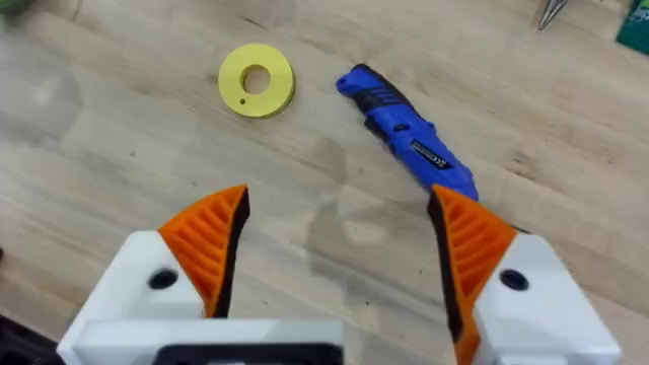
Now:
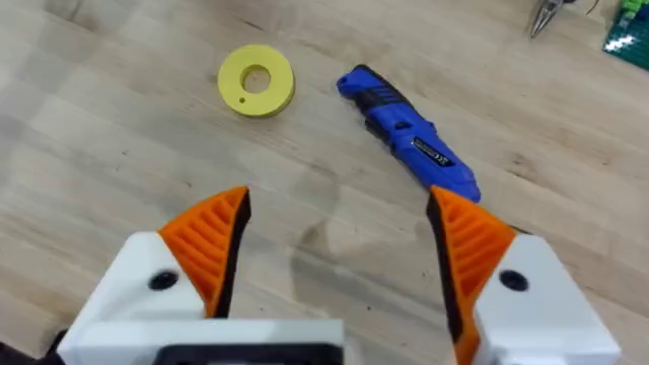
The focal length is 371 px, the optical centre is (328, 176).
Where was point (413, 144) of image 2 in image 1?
[411, 146]
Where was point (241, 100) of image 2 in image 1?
[242, 102]
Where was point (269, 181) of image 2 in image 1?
[270, 181]
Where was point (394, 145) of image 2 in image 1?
[394, 147]
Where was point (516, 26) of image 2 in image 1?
[524, 16]
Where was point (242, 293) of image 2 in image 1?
[247, 288]
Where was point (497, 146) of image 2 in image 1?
[498, 144]
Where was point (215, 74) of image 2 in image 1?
[216, 74]
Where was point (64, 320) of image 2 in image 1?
hidden
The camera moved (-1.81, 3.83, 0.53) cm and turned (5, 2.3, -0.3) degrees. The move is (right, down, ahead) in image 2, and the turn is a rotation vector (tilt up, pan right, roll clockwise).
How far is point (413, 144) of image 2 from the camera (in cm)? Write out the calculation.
Match in image 1: (411, 146)
Lens distortion: small
With the camera's turn undone = (411, 146) rotated by (-5, -2.3, 0.3) degrees = (395, 179)
Disparity in y = 179 - 144 = 35 px
Pixels from centre = 179 - 176 = 3 px
Depth = (focal length · move down - pixels from centre · move ahead) / disparity = (371 · 3.83 - 3 · 0.53) / 35 = (1420.93 - 1.59) / 35 = 1419.34 / 35 = 40.6 cm
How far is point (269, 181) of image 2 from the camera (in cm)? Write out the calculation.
Match in image 1: (270, 181)
Lens distortion: small
With the camera's turn undone = (270, 181) rotated by (-5, -2.3, 0.3) degrees = (254, 213)
Disparity in y = 213 - 181 = 32 px
Pixels from centre = 213 - 176 = 37 px
Depth = (focal length · move down - pixels from centre · move ahead) / disparity = (371 · 3.83 - 37 · 0.53) / 32 = (1420.93 - 19.61) / 32 = 1401.32 / 32 = 43.8 cm
